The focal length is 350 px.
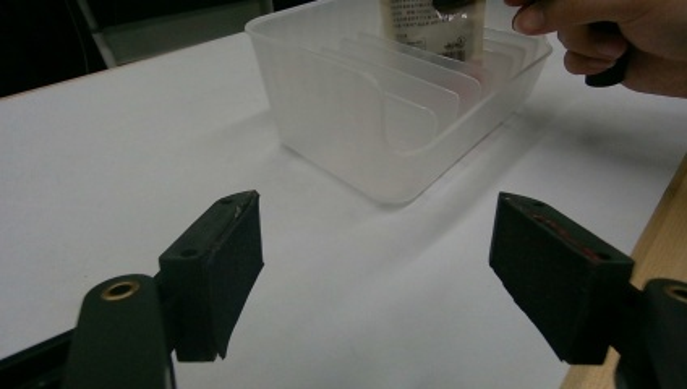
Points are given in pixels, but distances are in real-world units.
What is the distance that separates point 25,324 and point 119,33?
1.642 m

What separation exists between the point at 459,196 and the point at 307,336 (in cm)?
13.8

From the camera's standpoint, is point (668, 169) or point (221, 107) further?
point (221, 107)

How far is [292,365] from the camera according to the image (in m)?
0.163

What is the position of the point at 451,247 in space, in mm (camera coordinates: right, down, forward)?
(64, 31, 211)

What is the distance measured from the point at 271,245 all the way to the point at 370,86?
109 mm

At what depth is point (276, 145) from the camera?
29.0 cm

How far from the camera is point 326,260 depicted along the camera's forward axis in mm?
206

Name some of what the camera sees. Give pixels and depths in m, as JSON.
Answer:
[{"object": "bin", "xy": [324, 106], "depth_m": 0.214}]

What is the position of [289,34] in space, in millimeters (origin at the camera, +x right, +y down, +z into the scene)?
(-40, -117, 257)

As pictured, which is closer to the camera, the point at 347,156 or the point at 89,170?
the point at 347,156

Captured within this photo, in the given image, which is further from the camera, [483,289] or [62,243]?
[62,243]

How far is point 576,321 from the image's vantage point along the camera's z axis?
7.2cm

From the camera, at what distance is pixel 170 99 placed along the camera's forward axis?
0.350m

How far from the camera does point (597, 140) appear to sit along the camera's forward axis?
0.947ft

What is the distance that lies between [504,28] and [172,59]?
14.64 inches

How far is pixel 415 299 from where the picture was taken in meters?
0.186

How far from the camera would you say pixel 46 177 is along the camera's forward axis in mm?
265
